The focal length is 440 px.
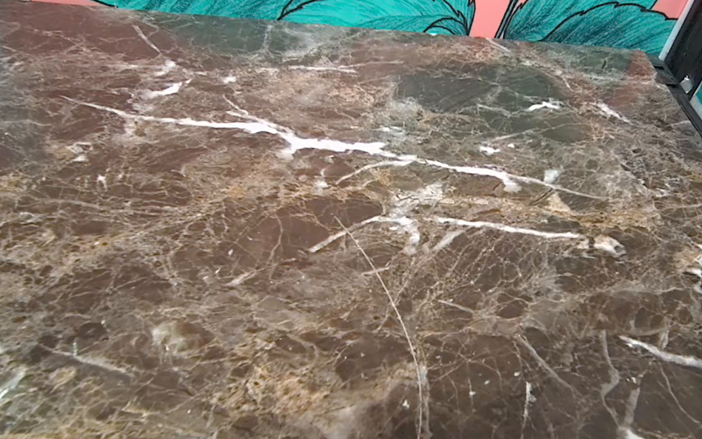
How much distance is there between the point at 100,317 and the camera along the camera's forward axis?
20.8cm

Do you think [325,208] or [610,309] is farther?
[325,208]

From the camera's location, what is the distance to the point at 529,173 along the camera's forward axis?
261 millimetres

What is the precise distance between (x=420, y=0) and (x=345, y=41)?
90 mm

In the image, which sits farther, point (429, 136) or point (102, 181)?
point (429, 136)

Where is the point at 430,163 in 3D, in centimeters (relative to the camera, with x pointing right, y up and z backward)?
(5.0, 3.1, -26.9)

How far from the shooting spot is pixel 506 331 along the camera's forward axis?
0.190m

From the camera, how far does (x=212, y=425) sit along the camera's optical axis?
0.566 feet

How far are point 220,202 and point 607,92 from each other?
0.941ft

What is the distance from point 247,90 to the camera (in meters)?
0.320

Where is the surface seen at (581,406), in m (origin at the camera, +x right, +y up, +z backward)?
(0.096, -0.073, -0.165)

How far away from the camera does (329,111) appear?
304 mm

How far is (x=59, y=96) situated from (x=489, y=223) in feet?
0.891

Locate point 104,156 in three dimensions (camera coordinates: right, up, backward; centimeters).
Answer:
(-13.1, 3.0, -27.8)

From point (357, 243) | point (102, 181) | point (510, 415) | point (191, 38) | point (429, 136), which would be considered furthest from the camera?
point (191, 38)

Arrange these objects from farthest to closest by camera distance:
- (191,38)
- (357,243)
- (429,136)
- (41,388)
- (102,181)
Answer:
(191,38) → (429,136) → (102,181) → (357,243) → (41,388)

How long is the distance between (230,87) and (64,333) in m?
0.177

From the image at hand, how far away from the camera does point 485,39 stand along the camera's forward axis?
14.67 inches

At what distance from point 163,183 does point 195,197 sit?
0.068 feet

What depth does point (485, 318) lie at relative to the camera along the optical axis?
7.69 inches

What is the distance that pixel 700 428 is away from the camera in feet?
0.505

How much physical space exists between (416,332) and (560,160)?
153 mm

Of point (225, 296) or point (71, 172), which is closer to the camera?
point (225, 296)
